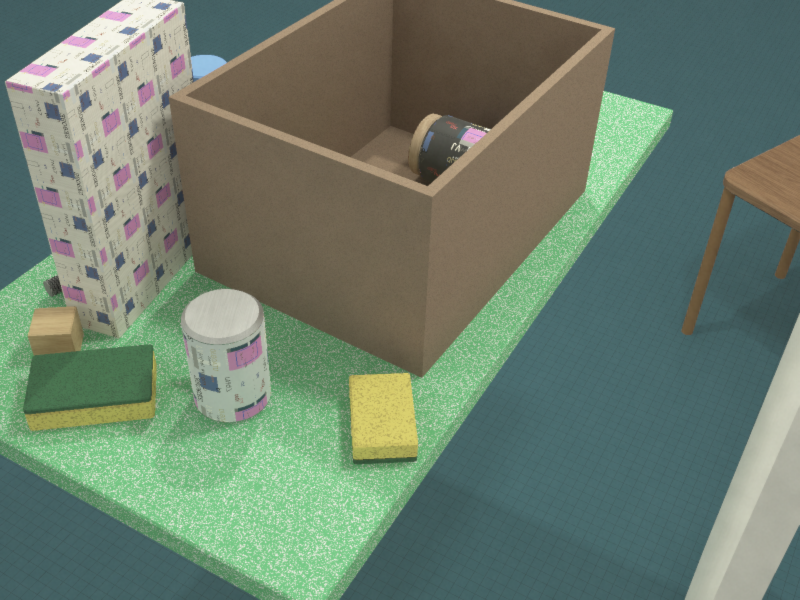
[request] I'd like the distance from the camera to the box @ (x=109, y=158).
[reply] 882 mm
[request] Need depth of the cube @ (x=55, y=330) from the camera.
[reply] 928 mm
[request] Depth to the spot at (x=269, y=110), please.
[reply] 1053 mm
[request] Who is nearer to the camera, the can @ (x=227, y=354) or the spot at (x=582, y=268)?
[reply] The can @ (x=227, y=354)
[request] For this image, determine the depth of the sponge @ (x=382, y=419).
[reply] 870 mm
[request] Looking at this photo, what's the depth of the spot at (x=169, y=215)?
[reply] 1015 mm
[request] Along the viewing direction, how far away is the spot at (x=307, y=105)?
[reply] 1114 mm
